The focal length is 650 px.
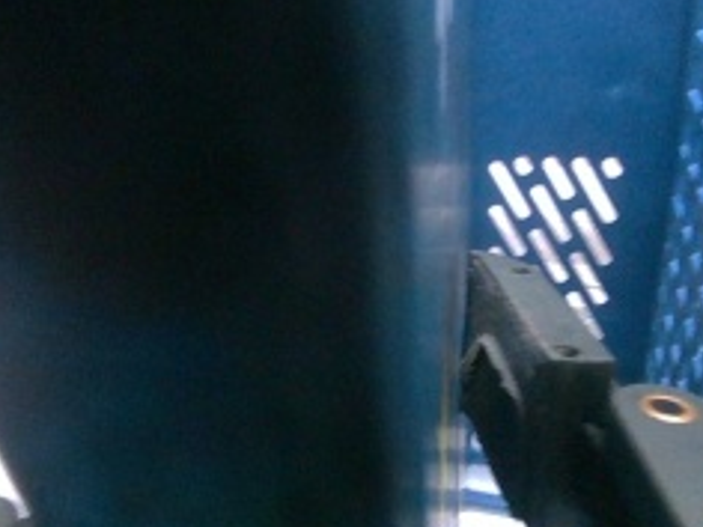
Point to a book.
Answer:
(192, 272)

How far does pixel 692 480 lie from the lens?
61mm

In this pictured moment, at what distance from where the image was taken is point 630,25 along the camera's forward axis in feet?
0.73

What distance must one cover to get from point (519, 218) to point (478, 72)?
0.06 m

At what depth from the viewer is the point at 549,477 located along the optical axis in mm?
78

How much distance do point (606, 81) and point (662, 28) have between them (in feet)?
0.08

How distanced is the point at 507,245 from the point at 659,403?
0.20 m

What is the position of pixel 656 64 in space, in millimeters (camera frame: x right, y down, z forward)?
(106, -69, 226)

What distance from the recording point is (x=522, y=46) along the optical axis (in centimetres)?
23.3

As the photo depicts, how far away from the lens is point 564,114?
0.795 feet

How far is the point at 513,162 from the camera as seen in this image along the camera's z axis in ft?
0.84

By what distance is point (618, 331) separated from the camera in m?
0.28

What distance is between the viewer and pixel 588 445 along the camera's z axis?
0.249ft

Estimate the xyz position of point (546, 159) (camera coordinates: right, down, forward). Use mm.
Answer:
(75, -40, 252)

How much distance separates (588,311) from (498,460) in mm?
211
